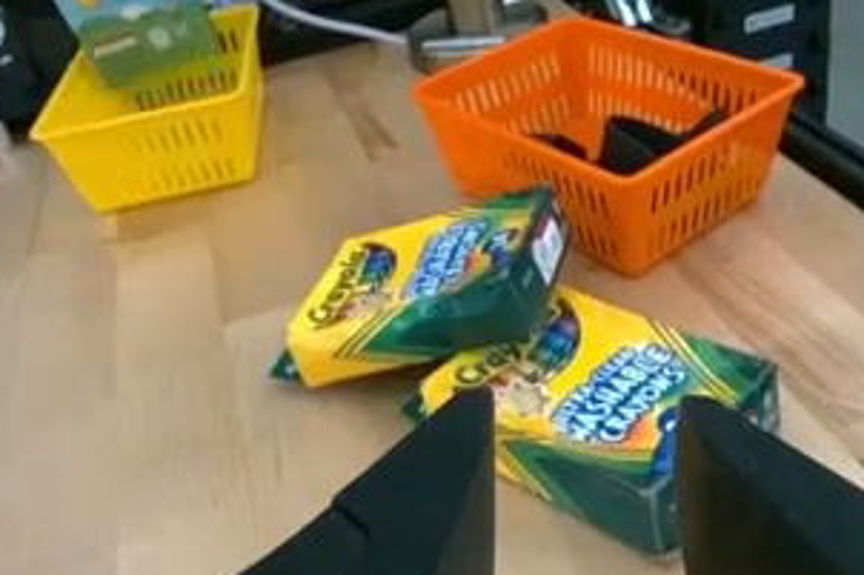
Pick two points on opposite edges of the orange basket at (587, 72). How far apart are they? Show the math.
True size ≈ 17.0 cm
Edge pixels: (415, 93), (763, 188)
Apparent size = √((763 - 415)² + (188 - 93)²) = 361 px
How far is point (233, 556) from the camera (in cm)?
29.8
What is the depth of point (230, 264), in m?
0.45
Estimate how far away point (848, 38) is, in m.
2.33
